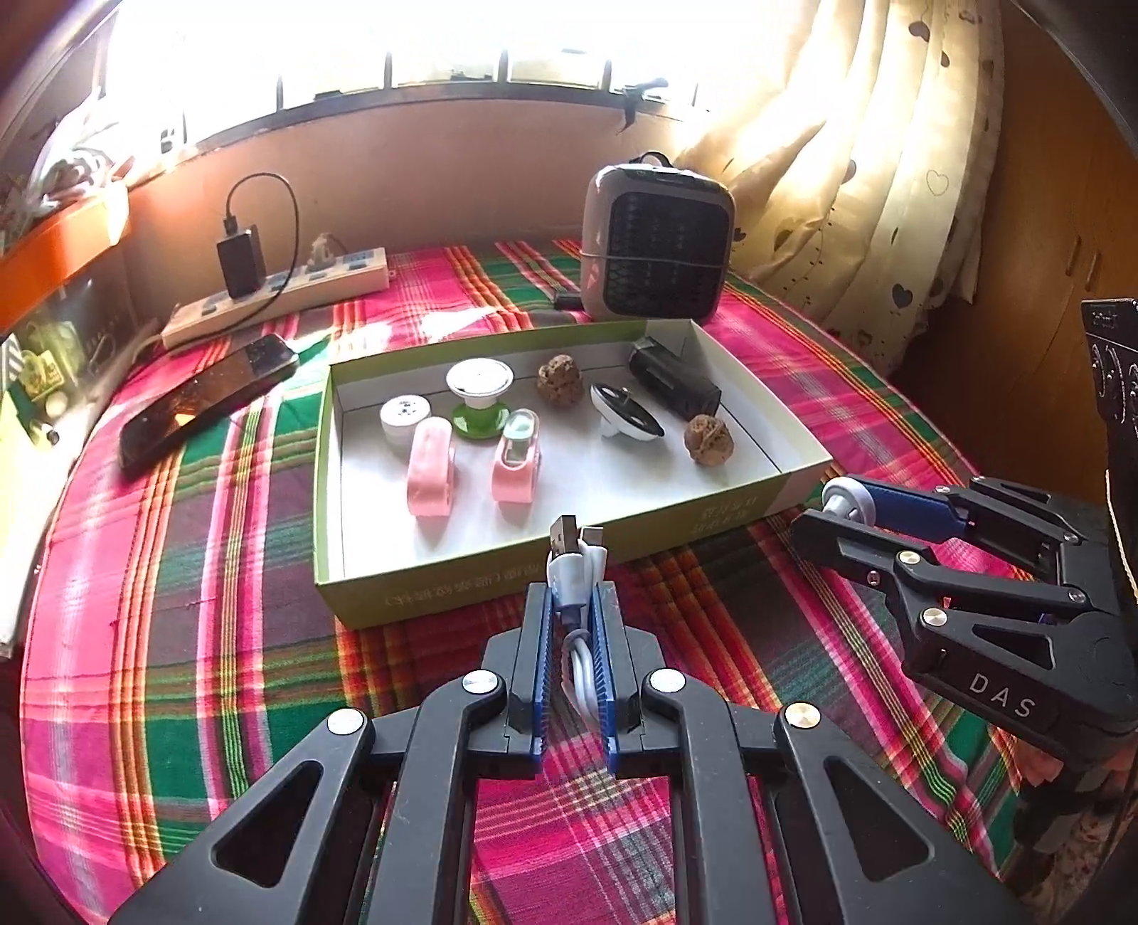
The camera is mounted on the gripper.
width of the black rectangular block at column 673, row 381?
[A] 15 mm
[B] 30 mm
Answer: [B]
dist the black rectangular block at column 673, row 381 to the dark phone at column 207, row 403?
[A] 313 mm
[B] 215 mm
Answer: [A]
